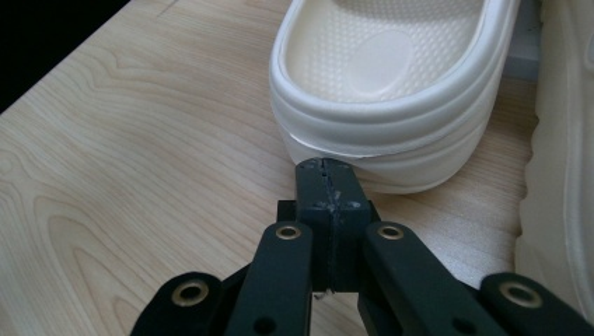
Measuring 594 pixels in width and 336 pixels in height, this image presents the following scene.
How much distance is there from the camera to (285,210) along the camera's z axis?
9.4cm

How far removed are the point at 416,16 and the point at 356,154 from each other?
0.072 m

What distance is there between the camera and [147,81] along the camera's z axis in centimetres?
24.7

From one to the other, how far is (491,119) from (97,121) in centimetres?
26.9

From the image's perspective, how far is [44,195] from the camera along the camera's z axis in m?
0.213

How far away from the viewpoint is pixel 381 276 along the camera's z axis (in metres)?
0.063

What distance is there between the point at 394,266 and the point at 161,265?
13.5cm

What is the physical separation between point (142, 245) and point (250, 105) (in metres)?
0.104

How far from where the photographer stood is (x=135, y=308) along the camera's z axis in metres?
0.149

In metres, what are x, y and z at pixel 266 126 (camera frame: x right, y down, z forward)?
(-0.018, -0.025, 0.184)

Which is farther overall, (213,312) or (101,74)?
(101,74)

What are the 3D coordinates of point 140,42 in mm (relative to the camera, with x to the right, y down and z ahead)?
(-146, -118, 285)

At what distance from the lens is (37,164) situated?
0.768ft

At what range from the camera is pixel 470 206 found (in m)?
0.128

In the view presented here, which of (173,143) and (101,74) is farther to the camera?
(101,74)

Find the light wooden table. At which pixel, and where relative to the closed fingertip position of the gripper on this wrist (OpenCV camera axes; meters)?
(119, 153), offset (-0.132, -0.017, 0.099)

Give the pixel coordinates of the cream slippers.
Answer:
(391, 90)

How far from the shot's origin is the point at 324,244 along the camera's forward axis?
0.080 meters

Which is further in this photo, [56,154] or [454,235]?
[56,154]
